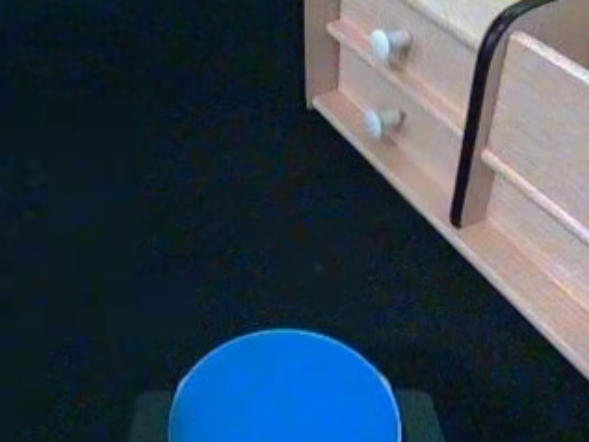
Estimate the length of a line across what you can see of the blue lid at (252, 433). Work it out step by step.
Real span ≈ 4.7 cm
Opposite edges: (170, 433), (400, 433)
Span in the image = 400 - 170 = 230 px
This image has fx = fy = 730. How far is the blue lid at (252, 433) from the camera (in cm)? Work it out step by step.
Depth = focal length · real span / span in the image = 730 · 4.7 / 230 = 14.9 cm
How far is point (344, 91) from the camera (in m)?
0.352
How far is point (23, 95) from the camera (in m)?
0.382
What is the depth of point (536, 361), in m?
0.244
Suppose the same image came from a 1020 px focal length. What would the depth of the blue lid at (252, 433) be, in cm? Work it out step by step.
Depth = focal length · real span / span in the image = 1020 · 4.7 / 230 = 20.8 cm
